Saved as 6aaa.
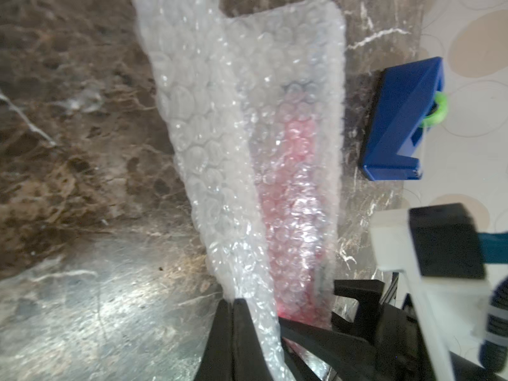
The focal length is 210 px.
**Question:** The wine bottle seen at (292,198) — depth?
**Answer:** 5.8 inches

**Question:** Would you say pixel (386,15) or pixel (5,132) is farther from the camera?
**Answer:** pixel (386,15)

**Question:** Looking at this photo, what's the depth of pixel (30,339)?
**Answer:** 3.4 inches

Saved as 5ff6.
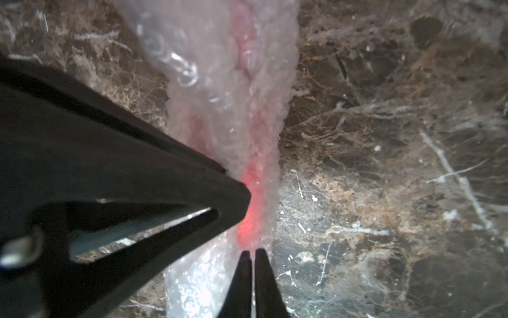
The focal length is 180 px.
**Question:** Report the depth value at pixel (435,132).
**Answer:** 4.7 inches

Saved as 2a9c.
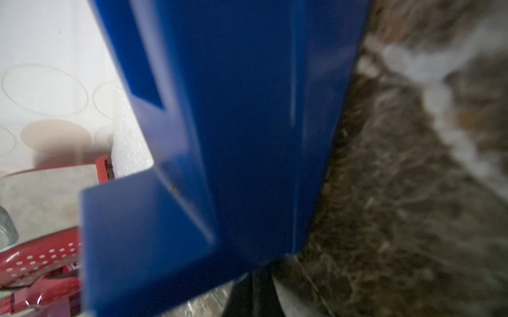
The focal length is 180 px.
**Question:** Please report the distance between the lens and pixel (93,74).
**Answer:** 13.5 inches

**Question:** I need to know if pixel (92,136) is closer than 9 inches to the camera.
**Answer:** no

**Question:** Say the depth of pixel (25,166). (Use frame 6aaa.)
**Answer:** 3.1 inches

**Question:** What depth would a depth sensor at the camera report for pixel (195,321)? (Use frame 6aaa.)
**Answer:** 6.0 inches

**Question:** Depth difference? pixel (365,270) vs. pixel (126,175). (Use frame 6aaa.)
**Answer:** 13.2 inches

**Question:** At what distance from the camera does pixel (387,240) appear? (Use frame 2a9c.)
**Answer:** 2.2 inches

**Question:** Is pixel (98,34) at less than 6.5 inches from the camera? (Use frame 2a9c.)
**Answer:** no

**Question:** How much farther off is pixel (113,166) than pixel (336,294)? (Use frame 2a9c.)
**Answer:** 12.4 inches

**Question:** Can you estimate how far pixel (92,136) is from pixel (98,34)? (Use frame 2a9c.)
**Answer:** 9.2 inches

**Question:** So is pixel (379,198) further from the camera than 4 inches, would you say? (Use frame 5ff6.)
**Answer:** yes

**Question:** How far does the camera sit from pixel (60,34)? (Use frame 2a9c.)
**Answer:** 11.2 inches

